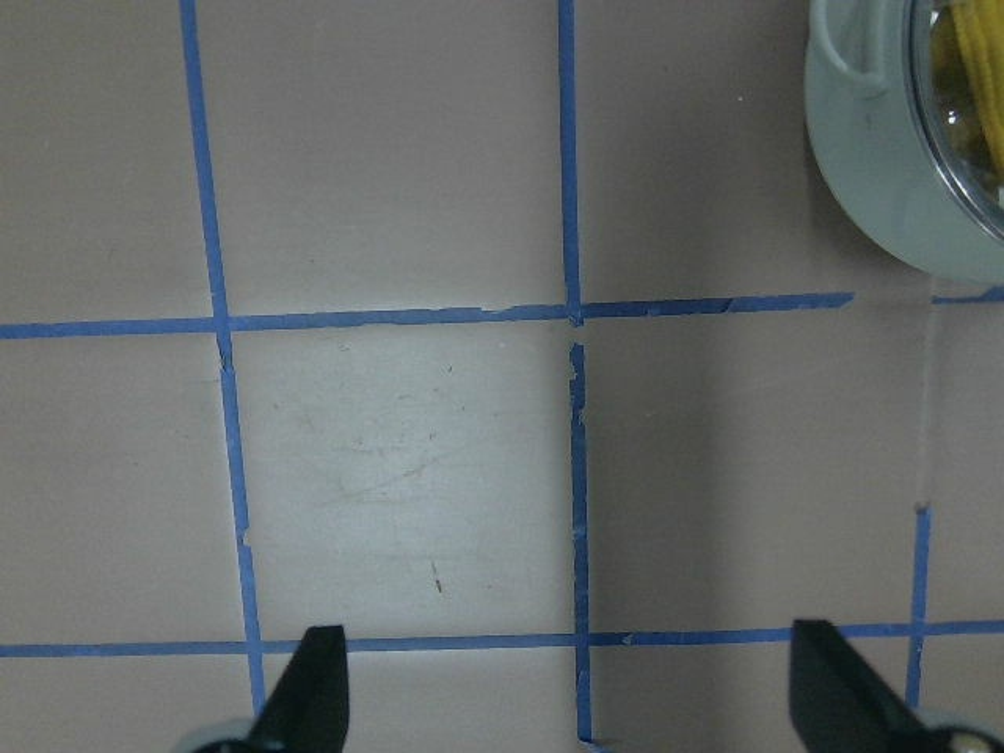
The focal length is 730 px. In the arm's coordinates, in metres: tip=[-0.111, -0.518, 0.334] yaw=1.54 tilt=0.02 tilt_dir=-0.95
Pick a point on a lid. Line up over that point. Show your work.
Lid: at (957, 35)
Going straight down, the gripper lands at: (534, 401)
Offset right in the image ≈ 0.230 m
Offset up in the image ≈ 0.209 m
Image right, in the arm's axes = (cos(yaw), sin(yaw)) = (cos(1.54), sin(1.54)) = (0.031, 1.000)
Image up, in the arm's axes = (-sin(yaw), cos(yaw)) = (-1.000, 0.031)
Move = offset right · image right + offset up · image up = 0.230 · (0.031, 1.000) + 0.209 · (-1.000, 0.031) = (-0.202, 0.236) m
Target = tip + move = (-0.111, -0.518) + (-0.202, 0.236) = (-0.313, -0.282) m
Distance to move = √((-0.202)² + 0.236²) = 0.311 m
Lined up to begin with (within 0.02 m)? 0.311 ≥ 0.02, so no
